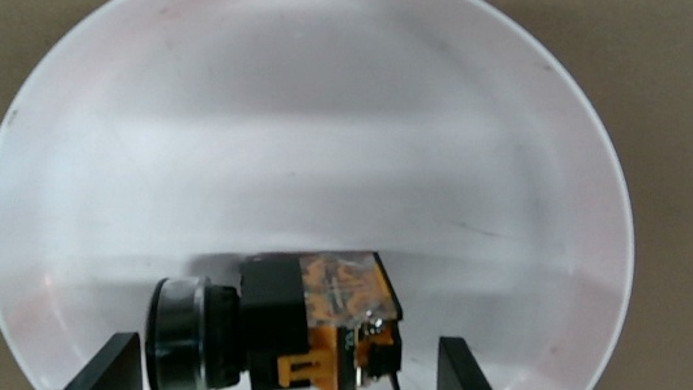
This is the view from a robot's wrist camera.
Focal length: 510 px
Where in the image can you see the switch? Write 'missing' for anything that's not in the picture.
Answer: 300,326
